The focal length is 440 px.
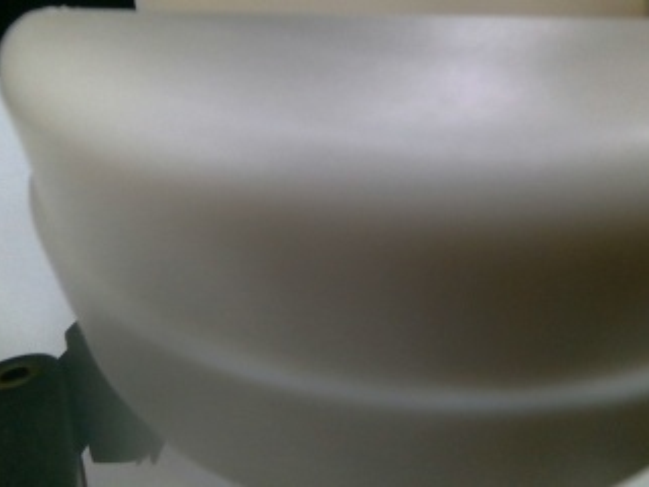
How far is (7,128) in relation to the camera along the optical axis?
278 millimetres

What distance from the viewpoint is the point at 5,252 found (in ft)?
0.622

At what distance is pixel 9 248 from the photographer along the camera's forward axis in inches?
7.55

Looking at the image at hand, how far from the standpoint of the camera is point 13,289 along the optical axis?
17.4 cm

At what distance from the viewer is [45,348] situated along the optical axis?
0.510 feet

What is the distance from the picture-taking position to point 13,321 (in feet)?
0.535
